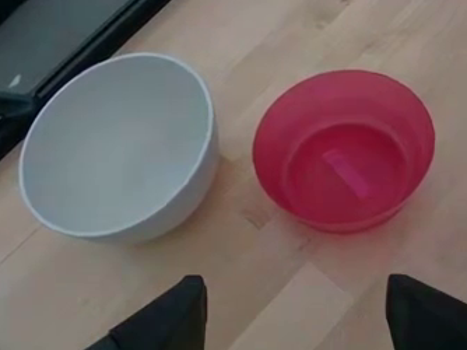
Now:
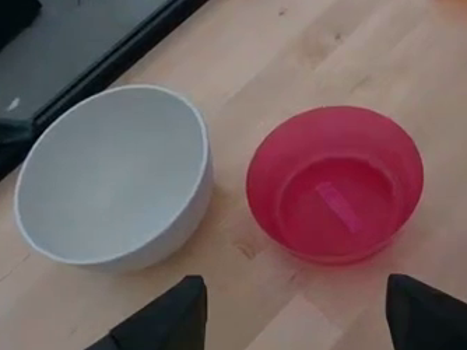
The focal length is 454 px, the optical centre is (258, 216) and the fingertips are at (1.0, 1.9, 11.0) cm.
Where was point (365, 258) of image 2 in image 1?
[375, 224]
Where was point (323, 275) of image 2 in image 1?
[333, 242]
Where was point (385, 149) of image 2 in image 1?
[394, 114]
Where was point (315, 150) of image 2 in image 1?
[322, 117]
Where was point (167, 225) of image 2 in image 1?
[174, 195]
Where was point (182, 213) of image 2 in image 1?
[187, 184]
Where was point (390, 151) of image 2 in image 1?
[400, 117]
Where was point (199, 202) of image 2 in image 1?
[204, 172]
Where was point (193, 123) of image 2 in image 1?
[197, 92]
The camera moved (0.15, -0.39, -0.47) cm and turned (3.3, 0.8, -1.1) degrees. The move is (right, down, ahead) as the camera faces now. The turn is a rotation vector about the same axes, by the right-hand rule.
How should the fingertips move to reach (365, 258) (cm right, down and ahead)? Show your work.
Match in image 1: (375, 224)
Lens distortion: small
Without the rotation = (375, 224) rotated by (-3.3, -0.8, 1.1) degrees = (368, 252)
Parallax in y = 252 − 258 = -6 px, too small to triangulate
Depth by eye ≈ 31.1 cm
Right of the camera = (x − centre x) × depth / focal length = (365 − 258) × 31.1 / 454 = 7.3 cm
Down from the camera = (y − centre y) × depth / focal length = (258 − 216) × 31.1 / 454 = 2.9 cm
From the fingertips = (right, down, depth) − fingertips = (7.3, 2.9, 31.1) − (1.0, 1.9, 11.0) = (6.3, 1.0, 20.1) cm
Would closing now pinch that exact spot? no
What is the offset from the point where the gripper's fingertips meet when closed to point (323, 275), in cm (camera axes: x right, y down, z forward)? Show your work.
Match in image 1: (333, 242)
Lens distortion: small
Without the rotation = (333, 242) rotated by (-3.3, -0.8, 1.1) degrees = (326, 270)
Parallax in y = 270 − 275 = -5 px, too small to triangulate
Depth by eye ≈ 32.2 cm
Right of the camera = (x − centre x) × depth / focal length = (323 − 258) × 32.2 / 454 = 4.6 cm
Down from the camera = (y − centre y) × depth / focal length = (275 − 216) × 32.2 / 454 = 4.2 cm
From the fingertips = (right, down, depth) − fingertips = (4.6, 4.2, 32.2) − (1.0, 1.9, 11.0) = (3.6, 2.3, 21.2) cm
Would closing now pinch that exact spot? no
